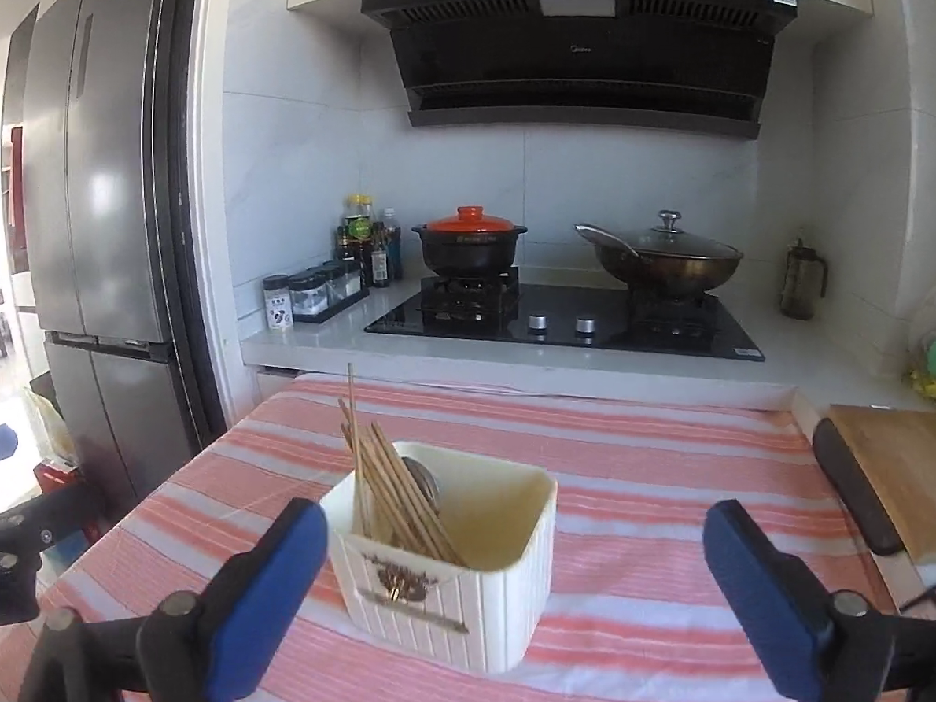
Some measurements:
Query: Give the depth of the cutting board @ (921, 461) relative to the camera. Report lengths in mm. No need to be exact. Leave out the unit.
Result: 427
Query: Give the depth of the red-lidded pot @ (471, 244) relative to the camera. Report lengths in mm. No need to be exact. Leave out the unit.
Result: 971
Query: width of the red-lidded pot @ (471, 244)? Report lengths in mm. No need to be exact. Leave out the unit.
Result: 202
